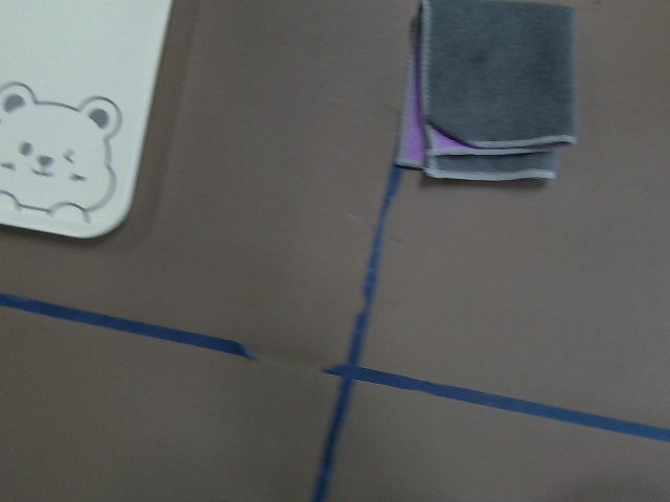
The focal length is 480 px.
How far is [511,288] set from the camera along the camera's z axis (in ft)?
1.234

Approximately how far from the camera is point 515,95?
1.202ft

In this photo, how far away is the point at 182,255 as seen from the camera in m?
0.376

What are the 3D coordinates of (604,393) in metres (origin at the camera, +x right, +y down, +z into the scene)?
(0.208, 0.112, 0.374)

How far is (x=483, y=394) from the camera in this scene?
1.227ft

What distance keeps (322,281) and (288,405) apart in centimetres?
9.9

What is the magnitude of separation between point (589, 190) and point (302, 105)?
23.5 centimetres

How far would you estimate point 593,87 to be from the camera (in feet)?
1.248

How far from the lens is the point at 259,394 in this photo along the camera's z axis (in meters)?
0.373

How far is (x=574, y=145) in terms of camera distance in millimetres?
378

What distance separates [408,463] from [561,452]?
0.119 m

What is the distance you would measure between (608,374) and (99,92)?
453 mm

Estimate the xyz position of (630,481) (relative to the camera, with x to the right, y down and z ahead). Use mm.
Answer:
(228, 180, 372)

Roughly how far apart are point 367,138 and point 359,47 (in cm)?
7.3

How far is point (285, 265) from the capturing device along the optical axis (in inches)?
14.80

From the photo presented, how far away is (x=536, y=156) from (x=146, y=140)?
30.1 cm

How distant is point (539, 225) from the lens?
377 millimetres

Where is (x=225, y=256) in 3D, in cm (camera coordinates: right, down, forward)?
(-8.6, 0.6, 37.6)
